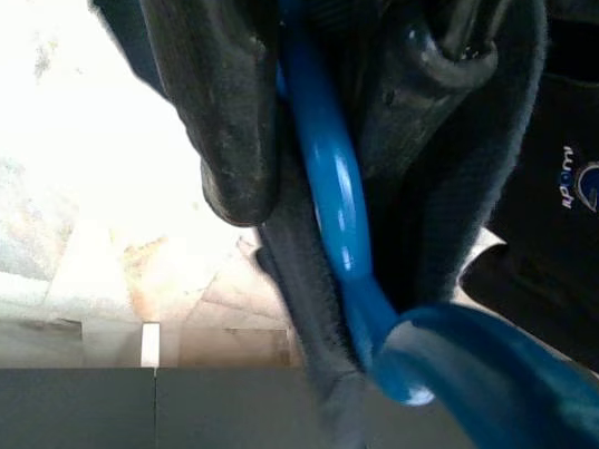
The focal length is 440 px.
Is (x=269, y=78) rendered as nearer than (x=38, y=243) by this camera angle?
Yes

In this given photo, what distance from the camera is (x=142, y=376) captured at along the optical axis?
33.14 inches

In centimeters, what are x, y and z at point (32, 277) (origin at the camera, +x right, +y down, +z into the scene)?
(-56.6, 11.3, 92.2)

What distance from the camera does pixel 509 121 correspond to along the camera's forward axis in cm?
7.2

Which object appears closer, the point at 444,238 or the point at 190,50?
the point at 190,50

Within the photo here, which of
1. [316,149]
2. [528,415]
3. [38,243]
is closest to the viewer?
[528,415]

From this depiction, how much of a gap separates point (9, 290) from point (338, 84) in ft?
3.503

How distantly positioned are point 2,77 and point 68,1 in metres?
0.166

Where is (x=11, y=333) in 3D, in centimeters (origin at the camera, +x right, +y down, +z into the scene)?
(-65.6, 24.9, 98.2)

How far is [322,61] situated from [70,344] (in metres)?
1.163

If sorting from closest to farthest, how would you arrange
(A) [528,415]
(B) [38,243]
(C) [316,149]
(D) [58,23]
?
(A) [528,415] < (C) [316,149] < (D) [58,23] < (B) [38,243]

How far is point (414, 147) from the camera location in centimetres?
7.2

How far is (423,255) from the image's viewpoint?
0.083 metres

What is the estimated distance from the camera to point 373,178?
78 millimetres

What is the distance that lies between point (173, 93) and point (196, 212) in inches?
35.45

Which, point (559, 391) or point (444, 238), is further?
point (444, 238)

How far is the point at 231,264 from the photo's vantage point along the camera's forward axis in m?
1.041

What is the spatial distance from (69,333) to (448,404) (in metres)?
1.143

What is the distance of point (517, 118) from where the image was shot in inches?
2.83

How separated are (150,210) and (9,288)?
35.0cm

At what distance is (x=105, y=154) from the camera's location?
2.706ft

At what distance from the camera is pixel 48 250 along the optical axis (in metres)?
0.899

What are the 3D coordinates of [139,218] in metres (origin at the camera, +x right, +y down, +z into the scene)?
(-0.330, -0.012, 0.913)
